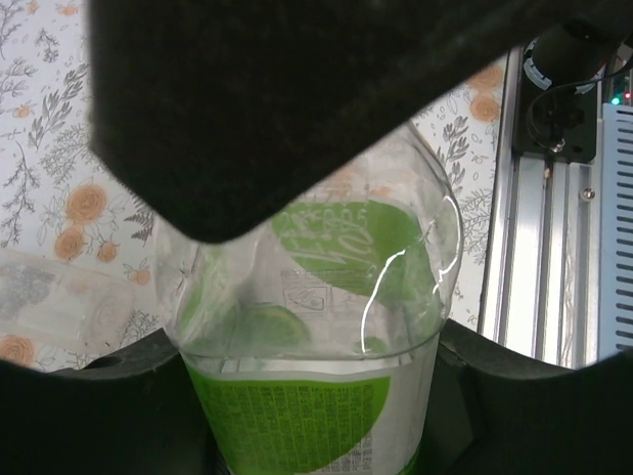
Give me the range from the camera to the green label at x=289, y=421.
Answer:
0.076 metres.
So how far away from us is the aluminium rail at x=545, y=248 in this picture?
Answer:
0.340 metres.
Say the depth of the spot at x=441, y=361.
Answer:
0.077 metres.
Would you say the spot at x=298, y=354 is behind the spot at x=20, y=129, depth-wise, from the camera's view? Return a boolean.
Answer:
False
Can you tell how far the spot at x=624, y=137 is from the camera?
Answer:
0.367 metres.
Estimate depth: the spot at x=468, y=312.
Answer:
0.328 metres.
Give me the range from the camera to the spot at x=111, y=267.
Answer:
0.360 metres.
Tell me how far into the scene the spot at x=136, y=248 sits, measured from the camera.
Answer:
0.364 metres.
